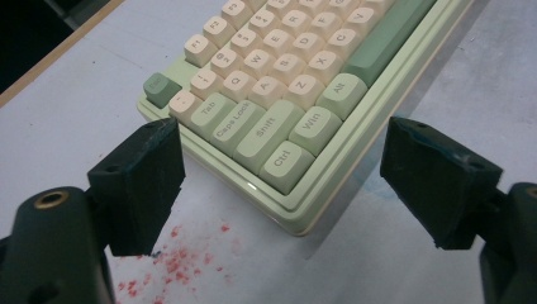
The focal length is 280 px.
Would the gripper, opening to 3 centimetres, be wide enough for the Ctrl key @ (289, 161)?
Yes.
Moving the Ctrl key toward the keyboard @ (283, 89): up or down, as seen in the picture?
Up.
